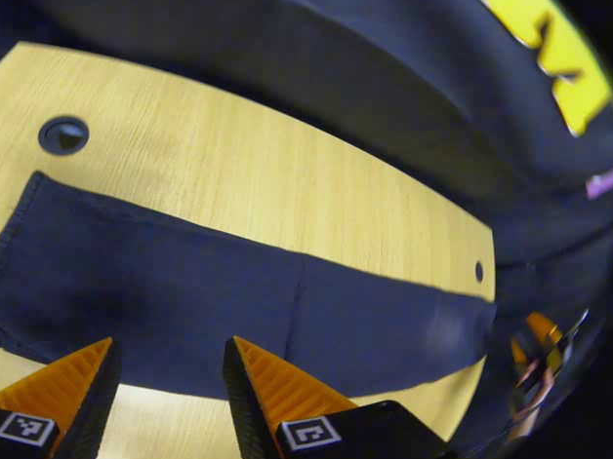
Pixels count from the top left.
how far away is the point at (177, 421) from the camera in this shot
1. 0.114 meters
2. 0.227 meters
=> 2. 0.227 meters
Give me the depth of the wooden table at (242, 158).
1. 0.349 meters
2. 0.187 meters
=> 1. 0.349 meters
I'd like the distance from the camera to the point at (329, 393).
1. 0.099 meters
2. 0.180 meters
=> 1. 0.099 meters
